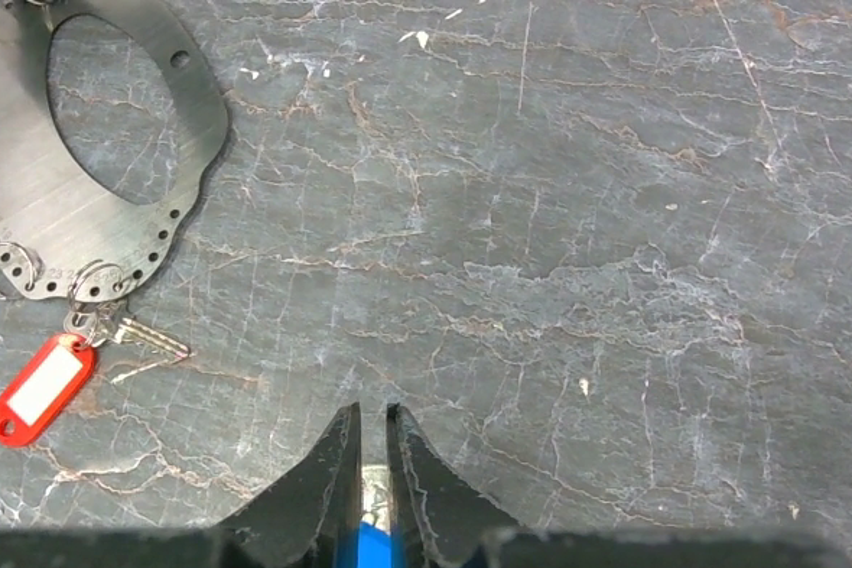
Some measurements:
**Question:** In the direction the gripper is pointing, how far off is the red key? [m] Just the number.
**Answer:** 0.05

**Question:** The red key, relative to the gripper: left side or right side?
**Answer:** left

